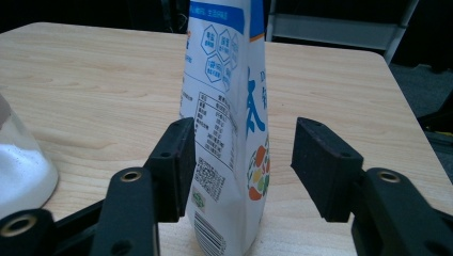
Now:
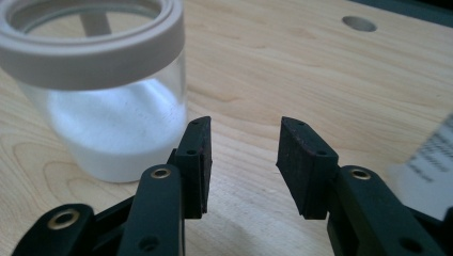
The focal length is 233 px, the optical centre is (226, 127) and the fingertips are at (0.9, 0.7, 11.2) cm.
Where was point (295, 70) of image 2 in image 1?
[168, 109]
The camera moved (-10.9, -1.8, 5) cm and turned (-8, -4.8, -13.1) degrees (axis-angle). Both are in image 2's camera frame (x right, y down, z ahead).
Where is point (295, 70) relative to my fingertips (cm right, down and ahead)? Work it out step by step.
Same point in image 1: (168, 109)
Lens distortion: small
With the camera's turn undone = (168, 109) rotated by (8, 4.8, 13.1) degrees = (196, 66)
Parallax in x = 196 − 295 = -99 px
Pixels from centre = 196 − 226 = -30 px
Depth = (focal length × move right − pixels from centre × move ahead) ÷ parallax = (233 × (-10.9) − (-30) × 5) ÷ (-99) = (-2539.7 − (-150)) ÷ (-99) = -2389.7 ÷ (-99) = 24.1 cm
Right of the camera = (x − centre x) × depth ÷ focal length = (295 − 226) × 24.1 ÷ 233 = 7.1 cm
Down from the camera = (y − centre y) × depth ÷ focal length = (70 − 127) × 24.1 ÷ 233 = -5.9 cm
Offset = (right, down, depth) − fingertips = (7.1, -5.9, 24.1) − (0.9, 0.7, 11.2) = (6.2, -6.6, 12.9) cm
Would the fingertips close on that exact spot? no
